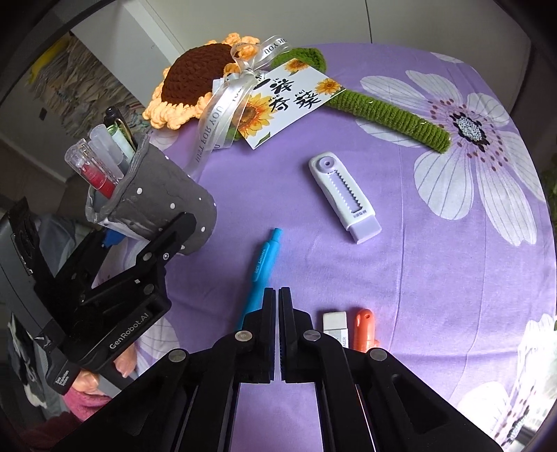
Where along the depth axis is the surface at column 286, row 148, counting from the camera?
19.5 cm
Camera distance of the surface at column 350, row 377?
5.6 cm
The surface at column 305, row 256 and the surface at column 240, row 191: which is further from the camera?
The surface at column 240, row 191
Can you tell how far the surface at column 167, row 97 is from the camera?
23.0 cm
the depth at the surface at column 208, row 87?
21.8 cm
